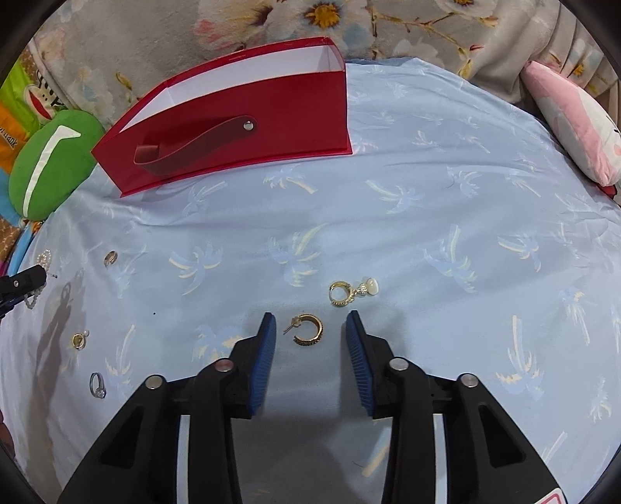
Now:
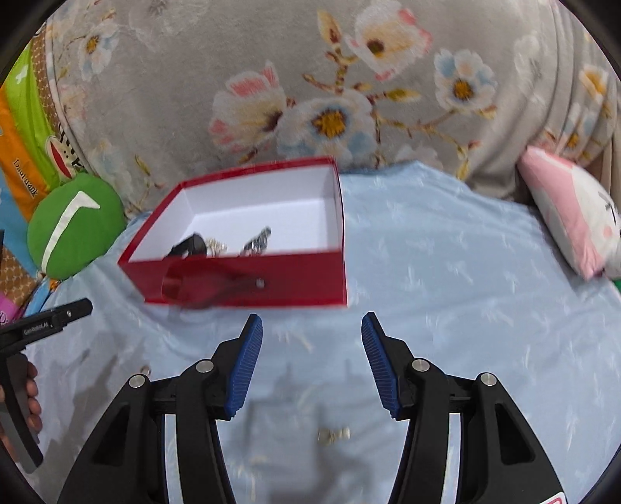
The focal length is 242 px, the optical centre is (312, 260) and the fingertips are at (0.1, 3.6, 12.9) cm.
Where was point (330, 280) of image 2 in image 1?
[331, 121]
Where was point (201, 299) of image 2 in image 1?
[178, 153]
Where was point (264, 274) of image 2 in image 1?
[252, 115]
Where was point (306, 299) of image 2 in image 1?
[305, 150]
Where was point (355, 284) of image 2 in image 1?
[359, 138]
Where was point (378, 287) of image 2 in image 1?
[385, 141]
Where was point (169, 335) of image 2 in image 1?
[142, 213]
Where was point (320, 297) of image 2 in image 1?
[320, 148]
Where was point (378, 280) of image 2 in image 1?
[385, 137]
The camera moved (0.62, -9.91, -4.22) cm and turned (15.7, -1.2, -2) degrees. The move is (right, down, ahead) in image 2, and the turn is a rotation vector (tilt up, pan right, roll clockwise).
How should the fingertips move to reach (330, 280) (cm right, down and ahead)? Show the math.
In image 1: (331, 121)
Lens distortion: too large to triangulate
Depth ≈ 26.7 cm
Right of the camera = (x - centre x) · depth / focal length = (330 - 312) · 26.7 / 242 = 2.0 cm
Down from the camera = (y - centre y) · depth / focal length = (280 - 260) · 26.7 / 242 = 2.2 cm
Offset = (right, down, depth) - fingertips = (2.0, 2.2, 26.7) - (0.1, 3.6, 12.9) = (1.9, -1.4, 13.8) cm
Between the fingers? no
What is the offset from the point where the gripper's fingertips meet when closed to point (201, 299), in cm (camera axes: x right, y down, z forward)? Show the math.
In image 1: (178, 153)
Lens distortion: too large to triangulate
Depth ≈ 30.4 cm
Right of the camera ≈ -15.3 cm
Down from the camera ≈ 5.3 cm
Offset = (right, down, depth) - fingertips = (-15.3, 5.3, 30.4) - (0.1, 3.6, 12.9) = (-15.4, 1.7, 17.5) cm
Between the fingers? no
